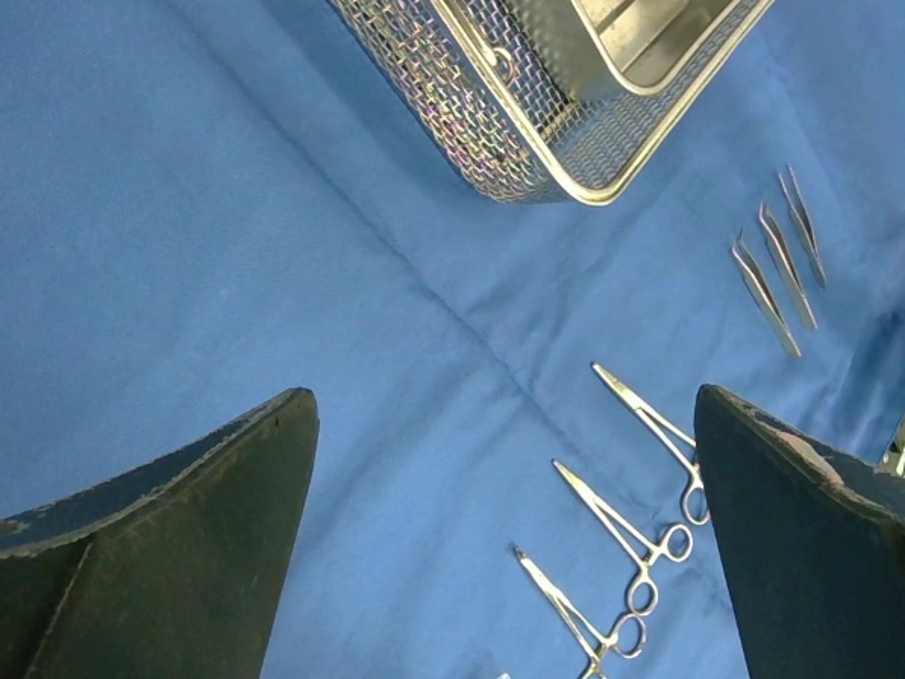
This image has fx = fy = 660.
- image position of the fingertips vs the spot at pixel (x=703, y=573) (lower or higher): Higher.
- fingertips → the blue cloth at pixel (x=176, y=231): 0.158 meters.
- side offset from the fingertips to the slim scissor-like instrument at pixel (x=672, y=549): Right by 0.101 meters.
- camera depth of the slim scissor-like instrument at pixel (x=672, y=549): 0.401 meters.
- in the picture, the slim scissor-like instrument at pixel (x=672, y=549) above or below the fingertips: Below.
